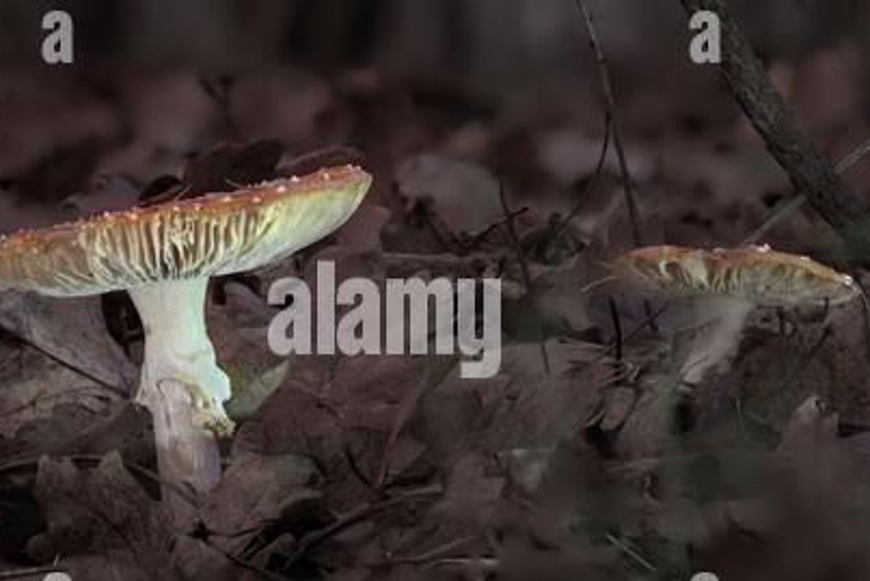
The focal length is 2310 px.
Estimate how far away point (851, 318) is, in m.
0.791
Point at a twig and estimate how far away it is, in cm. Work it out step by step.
Pixel: (523, 264)
Edge pixels: (499, 180), (549, 372)
Apparent size = √((549 - 499)² + (372 - 180)²) = 198 px
True size ≈ 6.8 cm
Depth = focal length · true size / apparent size = 2310 · 6.8 / 198 = 79.3 cm
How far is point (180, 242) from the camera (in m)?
0.747
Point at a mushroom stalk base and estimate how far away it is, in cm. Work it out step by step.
Pixel: (182, 383)
Edge pixels: (167, 281), (197, 491)
Apparent size = √((197 - 167)² + (491 - 281)²) = 212 px
True size ≈ 7.2 cm
Depth = focal length · true size / apparent size = 2310 · 7.2 / 212 = 78.5 cm
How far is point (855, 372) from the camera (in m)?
0.770
